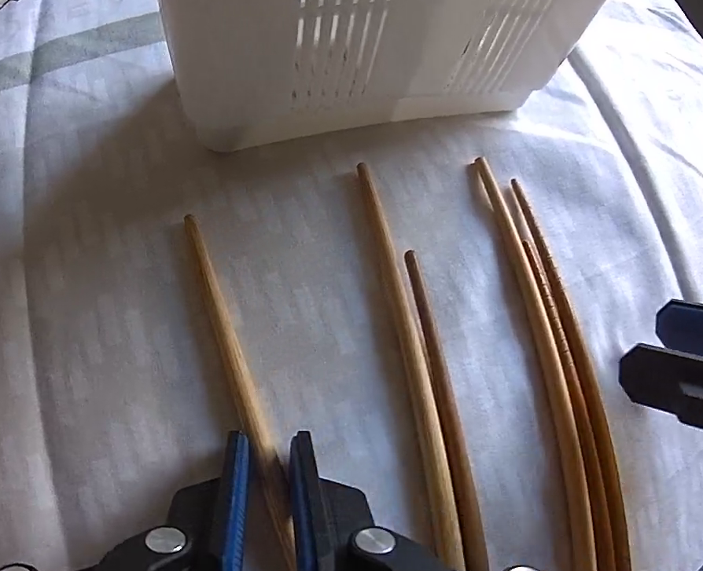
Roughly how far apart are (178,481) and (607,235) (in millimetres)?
173

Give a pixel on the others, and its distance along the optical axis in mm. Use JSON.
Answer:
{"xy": [416, 351], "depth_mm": 137}

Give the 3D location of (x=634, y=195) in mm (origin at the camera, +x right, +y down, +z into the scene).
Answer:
(124, -41, 182)

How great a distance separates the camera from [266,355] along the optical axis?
0.433ft

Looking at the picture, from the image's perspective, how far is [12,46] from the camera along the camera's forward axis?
6.18 inches

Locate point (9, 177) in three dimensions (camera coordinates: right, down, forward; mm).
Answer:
(-117, -41, 136)

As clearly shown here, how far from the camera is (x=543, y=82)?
163 mm

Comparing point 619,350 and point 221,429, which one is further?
point 619,350

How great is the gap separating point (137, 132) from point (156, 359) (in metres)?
0.081

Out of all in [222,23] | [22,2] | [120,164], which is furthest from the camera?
[22,2]

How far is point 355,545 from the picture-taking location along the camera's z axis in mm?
73

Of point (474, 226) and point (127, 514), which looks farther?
point (474, 226)

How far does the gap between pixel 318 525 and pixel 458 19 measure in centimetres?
13.0

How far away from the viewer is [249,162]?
15.2 cm

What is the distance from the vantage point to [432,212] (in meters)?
0.157

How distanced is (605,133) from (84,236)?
214 millimetres

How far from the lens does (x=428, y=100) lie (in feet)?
0.516

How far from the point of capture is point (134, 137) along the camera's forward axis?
149 millimetres
